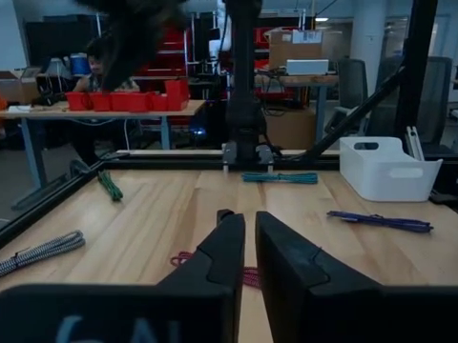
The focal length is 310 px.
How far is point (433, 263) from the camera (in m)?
0.40
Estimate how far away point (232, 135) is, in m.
0.76
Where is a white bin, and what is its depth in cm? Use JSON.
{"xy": [386, 175], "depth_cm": 53.6}
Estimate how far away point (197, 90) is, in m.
3.28
